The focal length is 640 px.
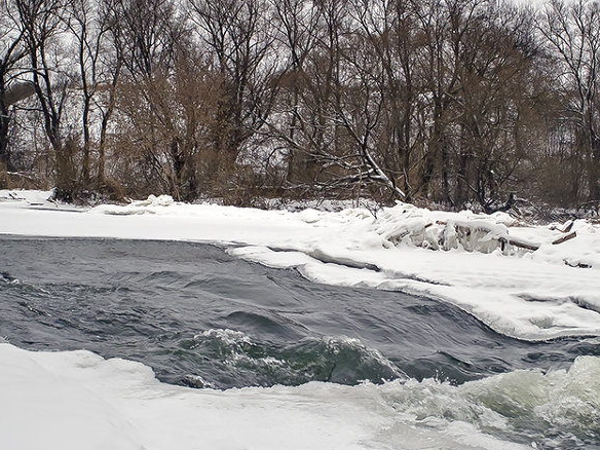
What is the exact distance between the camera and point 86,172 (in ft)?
69.8

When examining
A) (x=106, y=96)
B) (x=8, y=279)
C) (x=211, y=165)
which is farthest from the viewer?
(x=106, y=96)

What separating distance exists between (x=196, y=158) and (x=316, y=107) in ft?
19.8

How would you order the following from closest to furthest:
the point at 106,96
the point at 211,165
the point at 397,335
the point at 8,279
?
the point at 397,335, the point at 8,279, the point at 211,165, the point at 106,96

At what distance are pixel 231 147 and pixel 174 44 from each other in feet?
25.7

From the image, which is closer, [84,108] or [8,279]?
[8,279]

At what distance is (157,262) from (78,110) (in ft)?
80.0

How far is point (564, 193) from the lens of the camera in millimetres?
24892

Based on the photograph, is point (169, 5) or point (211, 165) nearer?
point (211, 165)

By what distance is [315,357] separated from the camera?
4846mm

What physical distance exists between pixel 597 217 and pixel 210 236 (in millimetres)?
12304

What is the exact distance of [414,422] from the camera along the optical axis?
368 cm

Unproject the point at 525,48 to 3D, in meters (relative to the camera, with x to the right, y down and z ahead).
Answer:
(10.13, -7.90, 27.91)

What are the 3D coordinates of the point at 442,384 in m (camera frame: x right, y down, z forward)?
(0.98, 1.09, 4.41)

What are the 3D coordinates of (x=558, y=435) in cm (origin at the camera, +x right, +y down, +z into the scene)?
(142, 115, 349)

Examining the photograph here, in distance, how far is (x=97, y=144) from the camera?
21.8 m

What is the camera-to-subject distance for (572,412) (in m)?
3.79

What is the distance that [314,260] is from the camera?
32.4 ft

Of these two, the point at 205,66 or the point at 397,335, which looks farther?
the point at 205,66

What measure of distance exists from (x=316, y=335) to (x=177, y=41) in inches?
1042

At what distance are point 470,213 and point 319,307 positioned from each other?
16.3 feet

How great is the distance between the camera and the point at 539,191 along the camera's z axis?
968 inches

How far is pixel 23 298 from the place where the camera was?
6407mm
